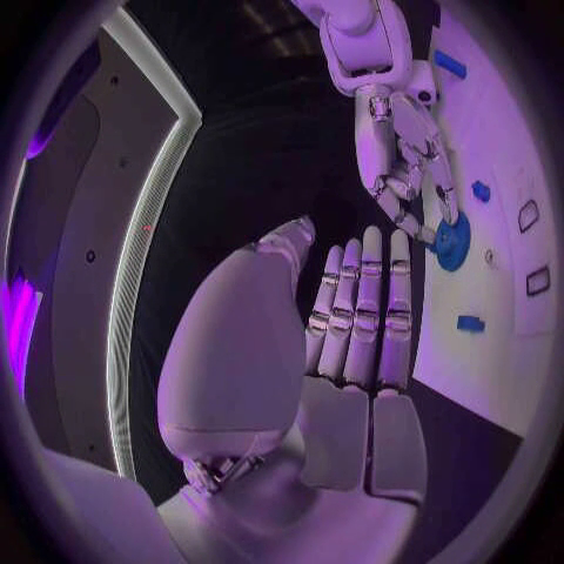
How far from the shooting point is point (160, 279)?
0.836 meters

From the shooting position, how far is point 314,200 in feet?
2.111

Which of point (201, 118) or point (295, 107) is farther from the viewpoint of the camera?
point (201, 118)

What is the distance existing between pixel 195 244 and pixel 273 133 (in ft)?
2.345

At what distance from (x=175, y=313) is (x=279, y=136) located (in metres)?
1.006

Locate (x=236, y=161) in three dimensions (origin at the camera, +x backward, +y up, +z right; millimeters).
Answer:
(-856, 597, -302)

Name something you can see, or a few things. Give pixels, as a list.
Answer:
- gear (451, 246)

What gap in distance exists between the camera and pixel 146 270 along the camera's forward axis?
0.918 metres

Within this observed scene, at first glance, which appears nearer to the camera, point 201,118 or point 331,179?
point 331,179

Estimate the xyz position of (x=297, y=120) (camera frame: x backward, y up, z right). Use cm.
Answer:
(-79.6, 80.2, 7.7)

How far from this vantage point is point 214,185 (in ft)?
2.844

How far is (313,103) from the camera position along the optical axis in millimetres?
799

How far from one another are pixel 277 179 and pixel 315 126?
0.373m

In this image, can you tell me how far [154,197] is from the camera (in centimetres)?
97.8

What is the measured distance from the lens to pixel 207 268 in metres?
0.733

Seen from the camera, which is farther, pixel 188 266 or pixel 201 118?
pixel 201 118

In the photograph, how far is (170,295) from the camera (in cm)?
77.8

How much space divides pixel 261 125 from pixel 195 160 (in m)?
0.592
